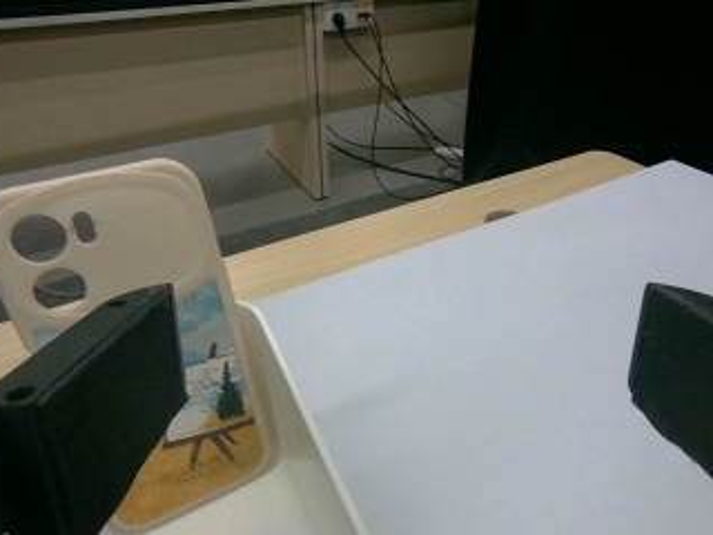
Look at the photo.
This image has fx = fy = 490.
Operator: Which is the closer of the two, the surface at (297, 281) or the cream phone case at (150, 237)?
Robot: cream phone case at (150, 237)
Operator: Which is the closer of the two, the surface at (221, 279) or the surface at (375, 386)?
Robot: surface at (221, 279)
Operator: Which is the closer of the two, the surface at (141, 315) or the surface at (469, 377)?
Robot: surface at (141, 315)
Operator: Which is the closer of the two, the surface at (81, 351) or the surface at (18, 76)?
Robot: surface at (81, 351)
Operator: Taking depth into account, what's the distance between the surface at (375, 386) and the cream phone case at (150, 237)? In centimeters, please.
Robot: 17.5
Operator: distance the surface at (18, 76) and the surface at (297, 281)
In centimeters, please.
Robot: 127.6
